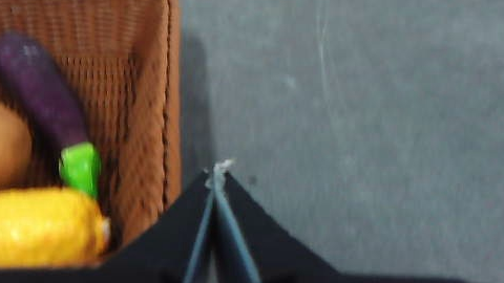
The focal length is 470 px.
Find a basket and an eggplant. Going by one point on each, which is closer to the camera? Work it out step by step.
Basket: pixel (110, 36), depth: about 39.8 cm
Eggplant: pixel (21, 64), depth: about 30.6 cm
Compare the depths: 30.6 < 39.8
Closer: eggplant
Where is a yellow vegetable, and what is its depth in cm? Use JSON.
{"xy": [55, 226], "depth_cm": 20.3}
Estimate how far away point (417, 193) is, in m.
0.29
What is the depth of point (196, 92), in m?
0.38
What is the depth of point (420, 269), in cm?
24.9
